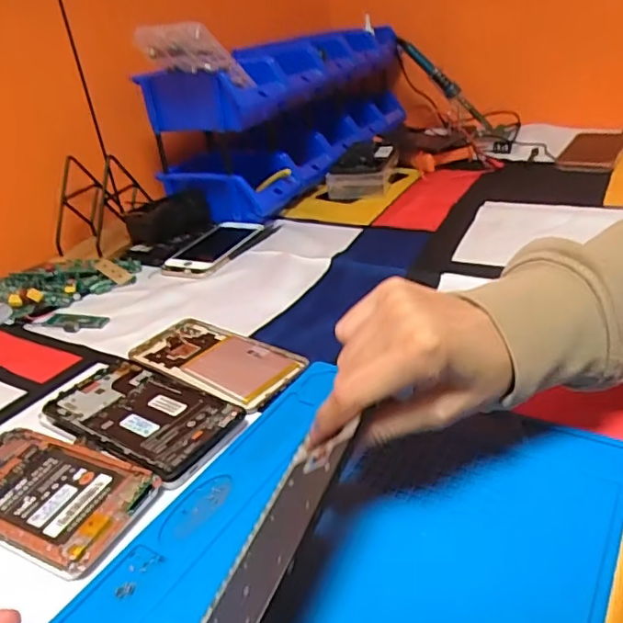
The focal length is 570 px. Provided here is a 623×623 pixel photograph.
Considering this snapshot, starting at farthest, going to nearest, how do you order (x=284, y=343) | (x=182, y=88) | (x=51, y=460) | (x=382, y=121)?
(x=382, y=121) > (x=182, y=88) > (x=284, y=343) > (x=51, y=460)

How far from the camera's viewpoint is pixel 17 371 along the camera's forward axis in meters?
0.50

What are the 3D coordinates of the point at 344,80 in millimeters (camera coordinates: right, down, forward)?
(53, -376, 923)

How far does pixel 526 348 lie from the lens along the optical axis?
287mm

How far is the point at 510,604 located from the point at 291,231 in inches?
20.71

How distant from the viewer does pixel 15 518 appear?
33.4 cm

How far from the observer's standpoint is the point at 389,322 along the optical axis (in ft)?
0.85

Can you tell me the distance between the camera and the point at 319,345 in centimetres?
48.0

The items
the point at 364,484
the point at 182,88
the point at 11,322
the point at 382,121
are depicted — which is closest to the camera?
the point at 364,484

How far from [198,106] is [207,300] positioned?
0.948ft

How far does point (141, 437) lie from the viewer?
0.38m

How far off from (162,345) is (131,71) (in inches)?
16.09

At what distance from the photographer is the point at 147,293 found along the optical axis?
2.003 feet

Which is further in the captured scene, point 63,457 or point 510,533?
point 63,457

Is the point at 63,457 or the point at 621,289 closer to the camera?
the point at 621,289

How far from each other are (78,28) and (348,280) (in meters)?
0.48

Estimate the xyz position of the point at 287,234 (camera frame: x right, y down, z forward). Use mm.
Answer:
(-30, -96, 706)

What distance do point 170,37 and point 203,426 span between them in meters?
0.46

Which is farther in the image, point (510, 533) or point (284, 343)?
point (284, 343)

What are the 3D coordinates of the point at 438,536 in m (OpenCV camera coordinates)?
(0.067, 0.118, 0.298)

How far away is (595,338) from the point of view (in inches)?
11.67

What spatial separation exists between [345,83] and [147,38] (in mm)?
390

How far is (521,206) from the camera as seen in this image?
699 millimetres
